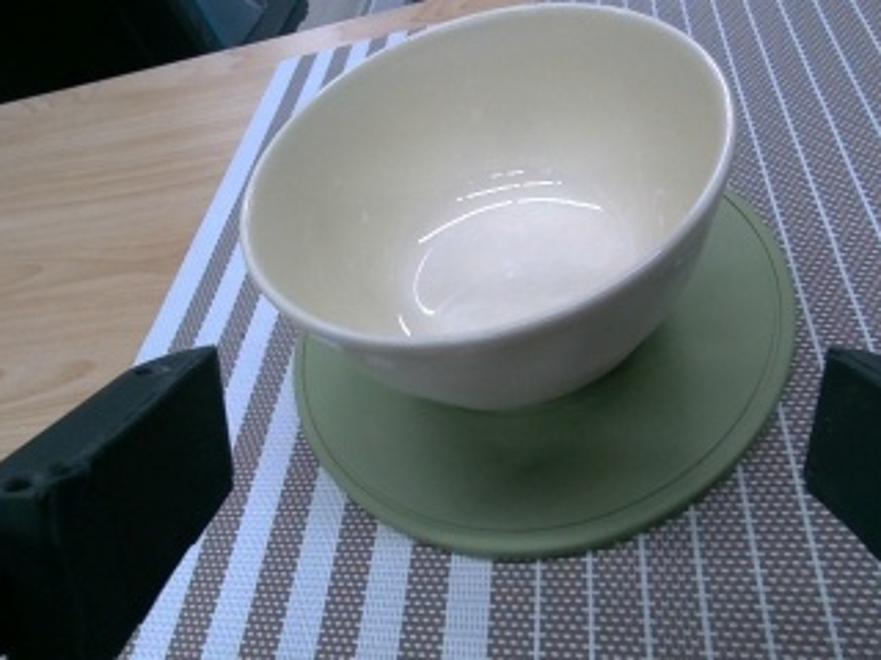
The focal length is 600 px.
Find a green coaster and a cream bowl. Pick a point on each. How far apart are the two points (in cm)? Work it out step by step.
Green coaster: at (697, 441), depth: about 15.5 cm
Cream bowl: at (491, 207), depth: about 20.1 cm
Gap in the image plane: about 8.7 cm
Depth gap = 20.1 - 15.5 = 4.6 cm
Total distance = sqrt(gap in the image plane^2 + depth gap^2) = sqrt(8.7^2 + 4.6^2) = 9.8 cm
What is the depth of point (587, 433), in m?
0.16
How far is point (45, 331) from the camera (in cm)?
26.6
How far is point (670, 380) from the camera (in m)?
0.17
